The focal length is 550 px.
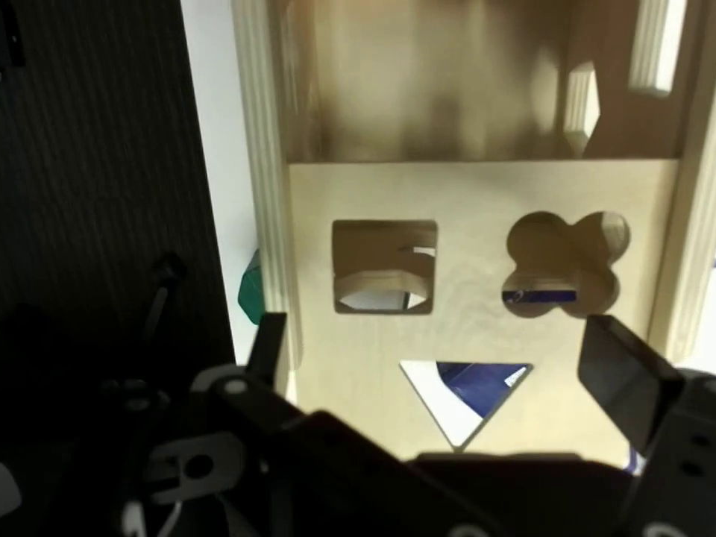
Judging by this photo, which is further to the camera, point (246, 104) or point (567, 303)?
point (567, 303)

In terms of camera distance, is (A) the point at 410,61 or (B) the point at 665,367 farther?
(A) the point at 410,61

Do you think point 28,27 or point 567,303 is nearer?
point 567,303

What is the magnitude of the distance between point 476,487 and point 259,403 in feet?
0.145

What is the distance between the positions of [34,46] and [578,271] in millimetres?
1186

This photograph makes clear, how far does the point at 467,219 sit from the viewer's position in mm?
179

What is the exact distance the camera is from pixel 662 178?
172mm

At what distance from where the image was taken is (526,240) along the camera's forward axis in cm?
20.3

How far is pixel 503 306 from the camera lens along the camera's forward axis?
0.191 meters

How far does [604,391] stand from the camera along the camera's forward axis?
0.488 feet

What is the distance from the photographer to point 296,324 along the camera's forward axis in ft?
0.618

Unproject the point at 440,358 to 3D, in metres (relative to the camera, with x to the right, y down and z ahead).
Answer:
(0.030, 0.033, 0.201)

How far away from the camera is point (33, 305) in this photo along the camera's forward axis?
4.218 ft

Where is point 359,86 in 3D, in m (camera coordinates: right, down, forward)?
(0.001, -0.094, 0.284)

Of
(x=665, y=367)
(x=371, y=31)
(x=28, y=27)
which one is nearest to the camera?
(x=665, y=367)

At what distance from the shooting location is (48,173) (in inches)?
45.29

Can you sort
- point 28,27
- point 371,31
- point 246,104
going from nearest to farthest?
point 246,104 < point 371,31 < point 28,27

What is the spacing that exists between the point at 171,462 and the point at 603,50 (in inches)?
8.79

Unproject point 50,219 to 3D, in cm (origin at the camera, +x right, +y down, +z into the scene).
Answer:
(-69.1, -11.0, 119.4)

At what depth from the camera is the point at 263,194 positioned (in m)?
0.173

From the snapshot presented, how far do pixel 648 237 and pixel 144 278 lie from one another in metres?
1.219

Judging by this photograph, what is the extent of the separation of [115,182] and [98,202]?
2.64 inches

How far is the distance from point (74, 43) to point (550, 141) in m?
1.065
